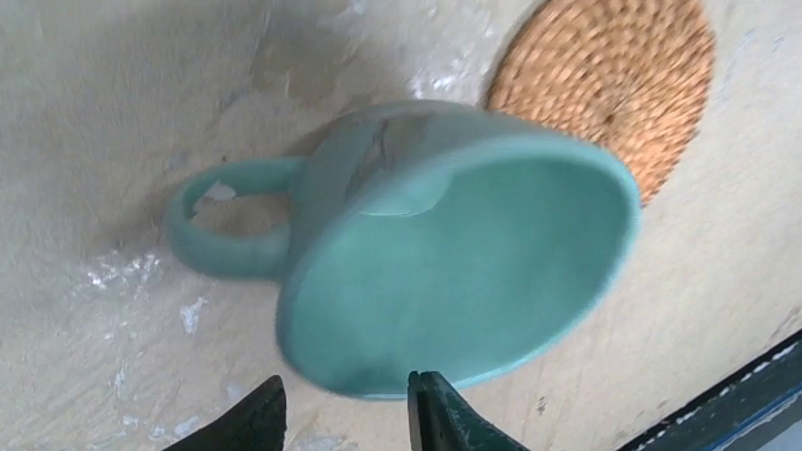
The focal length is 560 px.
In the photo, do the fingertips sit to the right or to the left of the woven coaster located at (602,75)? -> left
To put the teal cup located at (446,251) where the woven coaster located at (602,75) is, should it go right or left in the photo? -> right
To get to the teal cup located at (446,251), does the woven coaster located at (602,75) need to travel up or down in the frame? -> down
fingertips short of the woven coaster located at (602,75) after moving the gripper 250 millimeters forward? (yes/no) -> no
